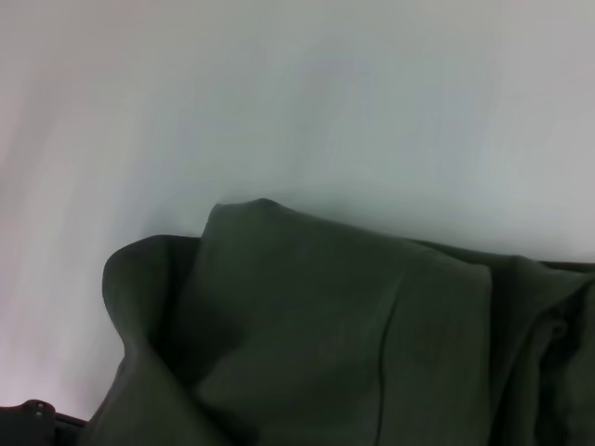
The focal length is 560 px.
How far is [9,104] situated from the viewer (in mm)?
557

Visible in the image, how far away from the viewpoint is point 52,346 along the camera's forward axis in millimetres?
423

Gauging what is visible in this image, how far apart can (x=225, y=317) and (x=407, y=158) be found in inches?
5.43

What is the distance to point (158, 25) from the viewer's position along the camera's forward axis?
0.474 metres

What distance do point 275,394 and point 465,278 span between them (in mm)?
95

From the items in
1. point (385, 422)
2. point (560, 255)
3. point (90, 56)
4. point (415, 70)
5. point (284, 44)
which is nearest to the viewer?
point (385, 422)

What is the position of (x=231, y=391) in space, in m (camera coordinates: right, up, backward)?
(-0.032, -0.074, -0.252)

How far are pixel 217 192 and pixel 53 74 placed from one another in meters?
0.253

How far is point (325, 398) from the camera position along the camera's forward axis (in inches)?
9.47

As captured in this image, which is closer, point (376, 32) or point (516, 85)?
point (516, 85)

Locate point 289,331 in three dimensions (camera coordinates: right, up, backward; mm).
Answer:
(-6, -49, -258)

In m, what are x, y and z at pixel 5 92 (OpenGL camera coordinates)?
(-0.298, 0.133, -0.568)

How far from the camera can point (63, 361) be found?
0.414 m

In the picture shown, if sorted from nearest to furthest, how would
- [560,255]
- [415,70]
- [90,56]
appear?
[560,255], [415,70], [90,56]

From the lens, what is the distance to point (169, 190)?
413mm

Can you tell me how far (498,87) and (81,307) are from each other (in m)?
0.319

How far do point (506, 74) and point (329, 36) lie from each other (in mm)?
125

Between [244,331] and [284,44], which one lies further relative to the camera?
[284,44]

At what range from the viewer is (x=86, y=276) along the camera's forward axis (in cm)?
41.9

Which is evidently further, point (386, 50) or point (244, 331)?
point (386, 50)

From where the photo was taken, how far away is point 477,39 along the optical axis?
32.6cm

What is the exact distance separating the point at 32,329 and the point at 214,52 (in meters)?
0.256

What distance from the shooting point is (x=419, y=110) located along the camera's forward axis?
331mm
